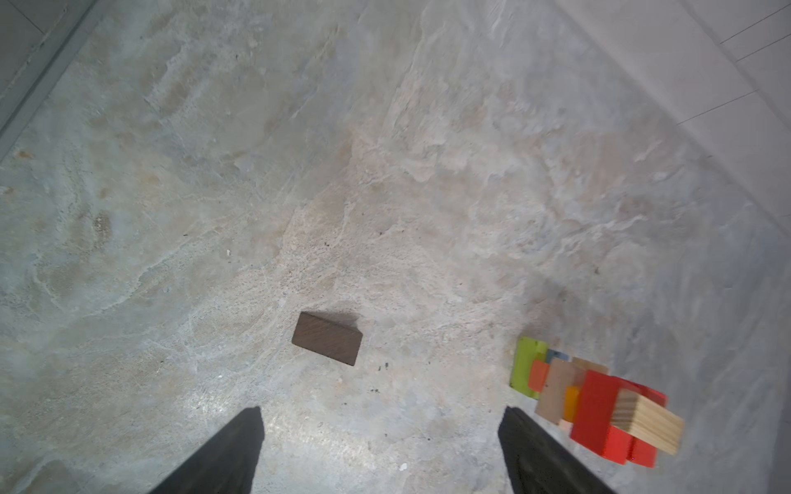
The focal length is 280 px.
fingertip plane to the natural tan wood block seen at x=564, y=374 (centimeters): 13.9
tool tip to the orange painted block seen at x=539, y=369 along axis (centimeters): 15.8
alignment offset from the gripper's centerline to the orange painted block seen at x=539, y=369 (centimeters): right 17.5, down 14.5
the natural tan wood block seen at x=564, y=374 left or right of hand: right
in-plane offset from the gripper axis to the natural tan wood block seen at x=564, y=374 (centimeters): right 18.7, down 13.2
